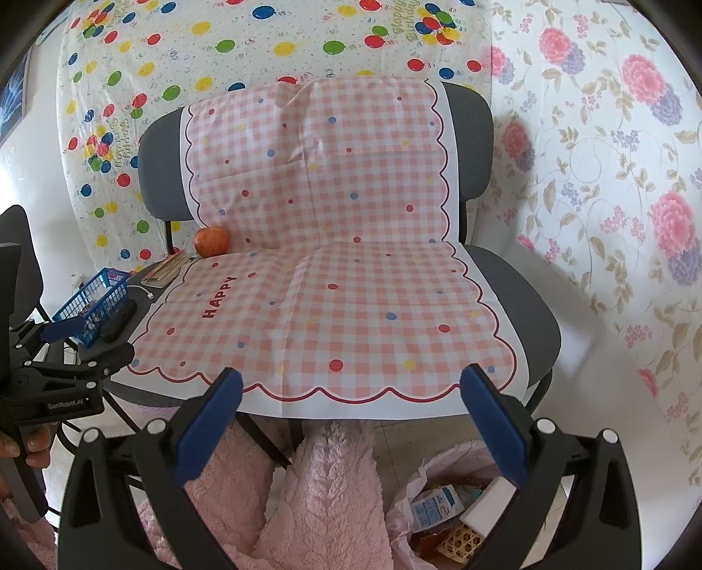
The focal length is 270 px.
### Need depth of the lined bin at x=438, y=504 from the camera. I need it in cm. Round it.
36 centimetres.

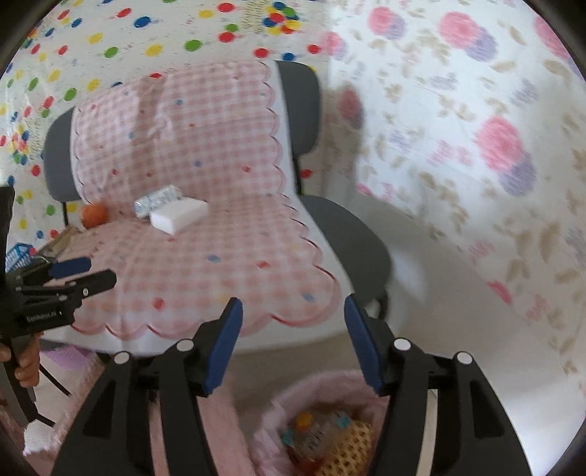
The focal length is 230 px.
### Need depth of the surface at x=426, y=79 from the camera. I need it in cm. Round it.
34 centimetres.

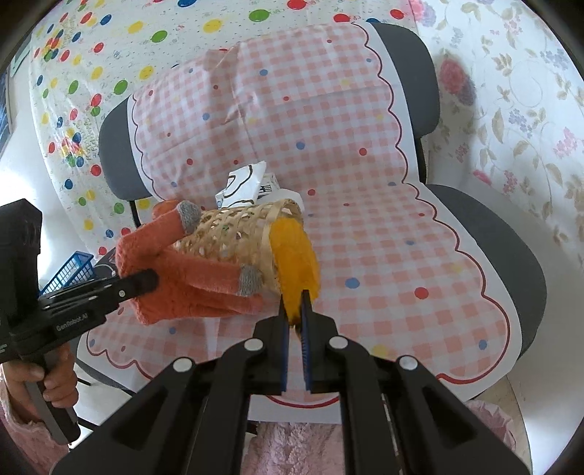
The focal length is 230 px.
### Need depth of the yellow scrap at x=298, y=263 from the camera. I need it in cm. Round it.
12 centimetres.

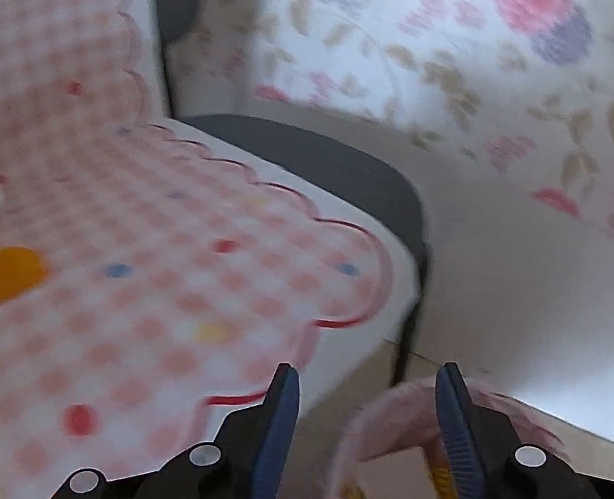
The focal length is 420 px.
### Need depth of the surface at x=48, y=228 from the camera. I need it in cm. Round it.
28 centimetres.

